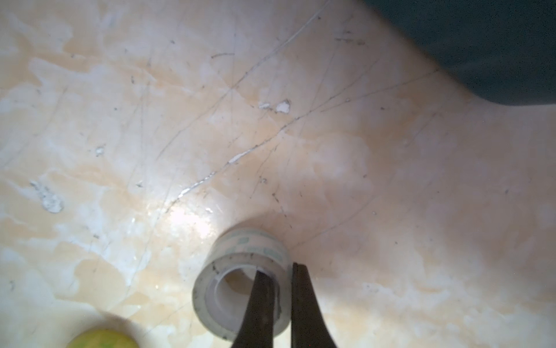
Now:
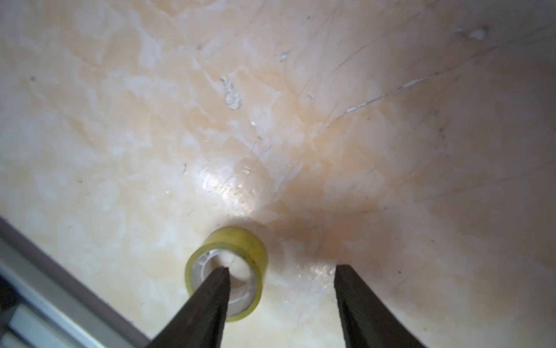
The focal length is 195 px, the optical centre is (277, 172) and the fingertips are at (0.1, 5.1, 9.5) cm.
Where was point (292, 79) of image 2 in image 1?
[115, 171]
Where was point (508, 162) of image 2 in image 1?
[335, 211]
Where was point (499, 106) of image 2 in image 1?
[316, 167]
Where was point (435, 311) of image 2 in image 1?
out of view
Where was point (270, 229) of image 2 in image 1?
[134, 322]
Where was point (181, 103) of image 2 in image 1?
out of view
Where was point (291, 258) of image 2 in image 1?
[165, 343]
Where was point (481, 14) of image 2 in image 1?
[281, 89]
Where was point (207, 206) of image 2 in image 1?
[52, 317]
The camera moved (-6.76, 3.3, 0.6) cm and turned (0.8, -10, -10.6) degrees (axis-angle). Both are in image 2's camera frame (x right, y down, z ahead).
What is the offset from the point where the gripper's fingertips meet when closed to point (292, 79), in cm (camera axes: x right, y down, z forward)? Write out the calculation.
Match in image 1: (115, 171)
Lens distortion: small
With the camera's turn undone = (115, 171) rotated by (-0.8, 10, 10.6) degrees = (168, 150)
Shift in x = 168 - 292 = -124 px
Pixels from centre = 168 - 277 = -109 px
Depth = (focal length * move right - pixels from centre * move ahead) / shift = (195 * (-6.76) - (-109) * 0.6) / (-124) = (-1318.2 - (-65.4)) / (-124) = -1252.8 / (-124) = 10.1 cm
Right of the camera ≈ 0.8 cm
Down from the camera ≈ -4.5 cm
Offset = (right, down, depth) - fingertips = (0.8, -4.5, 10.1) - (0.1, 5.1, 9.5) = (0.7, -9.6, 0.6) cm
Between the fingers? no
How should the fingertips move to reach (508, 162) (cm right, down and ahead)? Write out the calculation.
Match in image 1: (335, 211)
Lens distortion: small
With the camera's turn undone = (335, 211) rotated by (-0.8, 10, 10.6) degrees = (365, 231)
Shift in x = 365 - 508 = -143 px
Pixels from centre = 365 - 277 = 88 px
Depth = (focal length * move right - pixels from centre * move ahead) / shift = (195 * (-6.76) - 88 * 0.6) / (-143) = (-1318.2 - 52.8) / (-143) = -1371 / (-143) = 9.6 cm
Right of the camera = (x - centre x) * depth / focal length = (508 - 277) * 9.6 / 195 = 11.4 cm
Down from the camera = (y - centre y) * depth / focal length = (162 - 172) * 9.6 / 195 = -0.5 cm
Offset = (right, down, depth) - fingertips = (11.4, -0.5, 9.6) - (0.1, 5.1, 9.5) = (11.3, -5.6, 0.1) cm
Between the fingers? no
